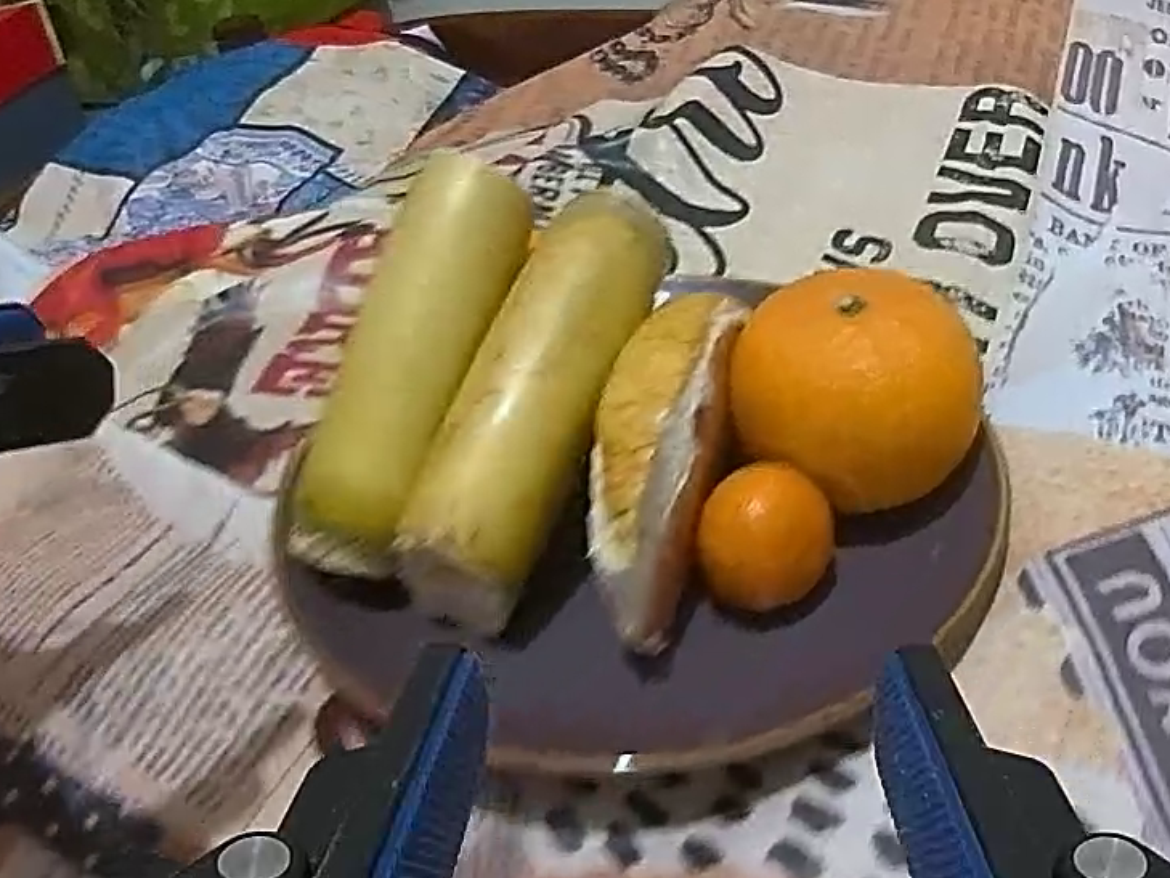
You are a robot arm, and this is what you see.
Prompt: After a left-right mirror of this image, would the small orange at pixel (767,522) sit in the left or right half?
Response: left

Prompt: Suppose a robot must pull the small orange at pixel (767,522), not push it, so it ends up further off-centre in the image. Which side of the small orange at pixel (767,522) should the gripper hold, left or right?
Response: right

